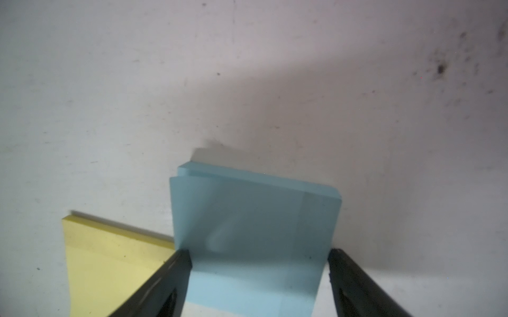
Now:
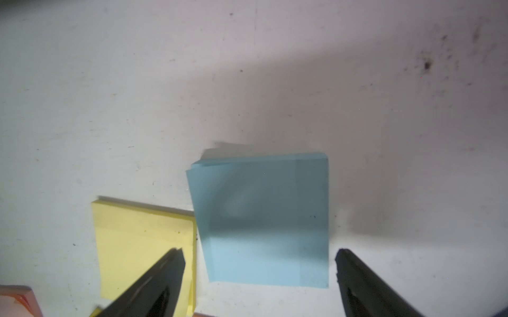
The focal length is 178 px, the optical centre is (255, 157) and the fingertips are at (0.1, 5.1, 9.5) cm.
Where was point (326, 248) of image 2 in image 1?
[317, 284]
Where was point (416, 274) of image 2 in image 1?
[419, 303]
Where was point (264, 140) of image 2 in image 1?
[248, 155]
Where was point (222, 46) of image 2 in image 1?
[195, 45]
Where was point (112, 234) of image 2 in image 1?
[84, 255]
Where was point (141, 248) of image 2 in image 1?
[115, 274]
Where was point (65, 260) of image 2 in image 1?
[29, 285]
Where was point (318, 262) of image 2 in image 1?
[306, 297]
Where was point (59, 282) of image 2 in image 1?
[25, 308]
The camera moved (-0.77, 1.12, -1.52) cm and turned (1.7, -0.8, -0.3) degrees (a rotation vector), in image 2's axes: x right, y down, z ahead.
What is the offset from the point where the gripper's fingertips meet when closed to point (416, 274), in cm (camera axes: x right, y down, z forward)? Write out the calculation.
In image 1: (419, 303)
Lens distortion: small
With the camera's turn undone = (419, 303) rotated by (-1.7, 0.8, 0.3) degrees = (427, 315)
Disparity in y = 315 - 274 = 41 px
Pixels from centre = 315 - 157 = 158 px
Depth = (focal length × move down - pixels from centre × move ahead) / disparity = (178 × 1.12 - 158 × (-1.52)) / 41 = (199.36 - (-240.16)) / 41 = 439.52 / 41 = 10.7 cm
Right of the camera ≈ 9.7 cm
Down from the camera ≈ 6.6 cm
Offset = (right, down, depth) - fingertips = (9.7, 6.6, 10.7) - (0.1, 5.1, 9.5) = (9.6, 1.5, 1.2) cm
Between the fingers? no
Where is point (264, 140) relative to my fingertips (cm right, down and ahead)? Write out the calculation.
In image 1: (248, 155)
Lens distortion: small
With the camera's turn undone = (248, 155) rotated by (-1.7, 0.8, 0.3) degrees = (250, 160)
Disparity in y = 160 - 140 = 20 px
Pixels from centre = 160 - 157 = 3 px
Depth = (focal length × move down - pixels from centre × move ahead) / disparity = (178 × 1.12 - 3 × (-1.52)) / 20 = (199.36 - (-4.56)) / 20 = 203.92 / 20 = 10.2 cm
Right of the camera = (x - centre x) × depth / focal length = (264 - 255) × 10.2 / 178 = 0.5 cm
Down from the camera = (y - centre y) × depth / focal length = (140 - 157) × 10.2 / 178 = -1.0 cm
Offset = (right, down, depth) - fingertips = (0.5, -1.0, 10.2) - (0.1, 5.1, 9.5) = (0.4, -6.1, 0.7) cm
Between the fingers? no
